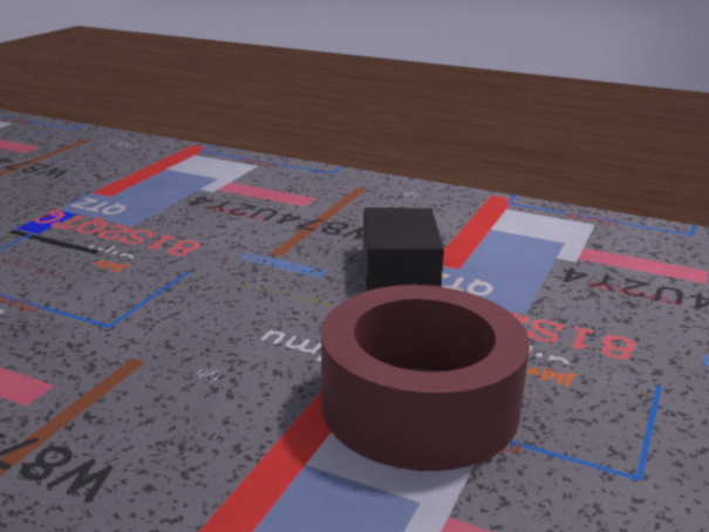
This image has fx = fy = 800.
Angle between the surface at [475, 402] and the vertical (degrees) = 0
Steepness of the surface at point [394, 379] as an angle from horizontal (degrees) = 0
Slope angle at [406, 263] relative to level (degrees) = 90
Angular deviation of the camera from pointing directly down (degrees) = 64
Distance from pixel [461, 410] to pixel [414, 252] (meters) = 0.19
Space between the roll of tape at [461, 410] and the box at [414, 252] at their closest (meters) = 0.08
